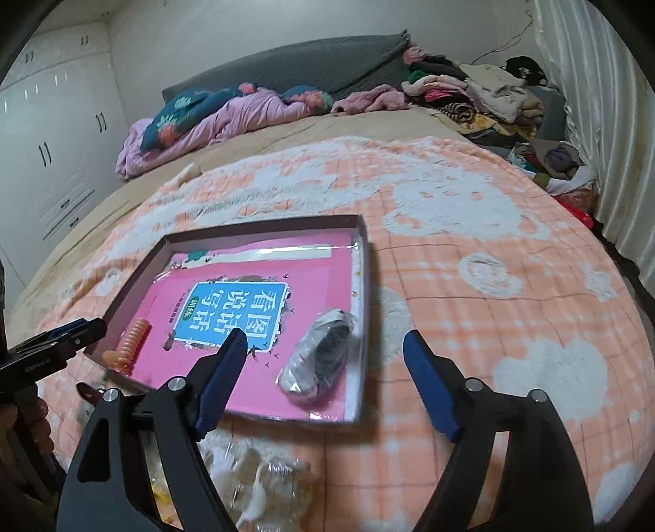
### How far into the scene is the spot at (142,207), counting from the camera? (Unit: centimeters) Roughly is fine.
59 cm.

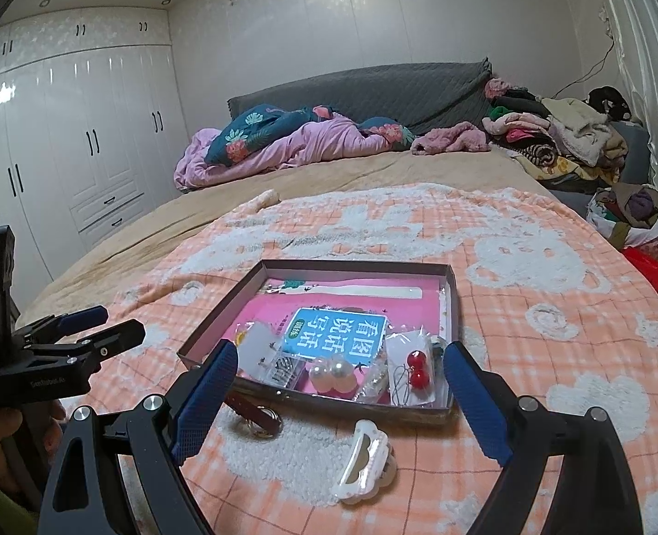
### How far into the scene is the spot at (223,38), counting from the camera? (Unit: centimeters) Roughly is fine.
194 cm.

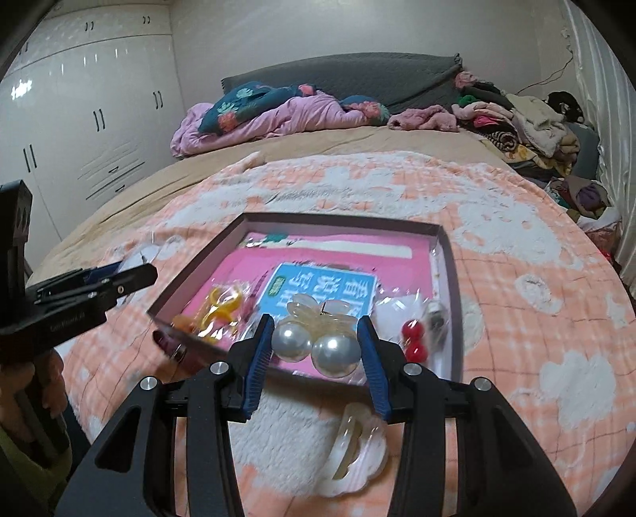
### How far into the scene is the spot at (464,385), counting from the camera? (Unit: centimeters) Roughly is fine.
7 cm.

